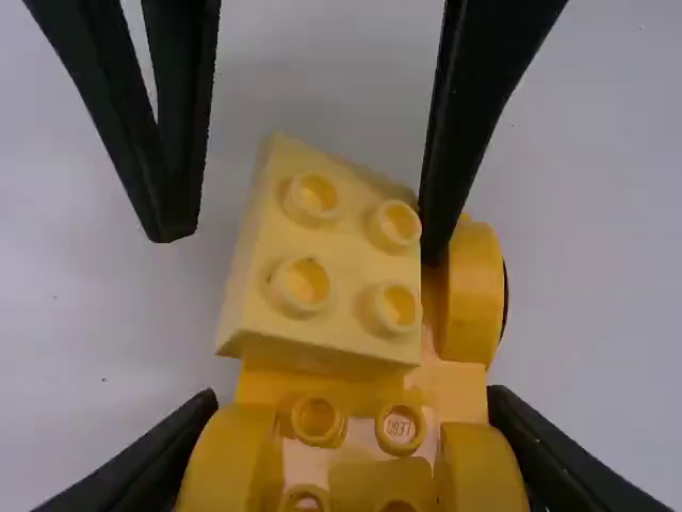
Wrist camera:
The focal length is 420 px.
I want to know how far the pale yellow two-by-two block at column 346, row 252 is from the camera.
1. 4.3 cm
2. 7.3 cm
2. 7.3 cm
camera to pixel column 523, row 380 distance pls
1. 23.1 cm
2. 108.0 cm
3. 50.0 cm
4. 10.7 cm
4. 10.7 cm
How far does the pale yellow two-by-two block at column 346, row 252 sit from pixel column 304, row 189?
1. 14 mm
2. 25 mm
1. 14 mm
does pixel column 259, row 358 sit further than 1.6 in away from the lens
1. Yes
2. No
1. Yes
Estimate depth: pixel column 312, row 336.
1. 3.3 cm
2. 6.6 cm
2. 6.6 cm
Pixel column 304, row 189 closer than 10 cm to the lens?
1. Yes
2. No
1. Yes
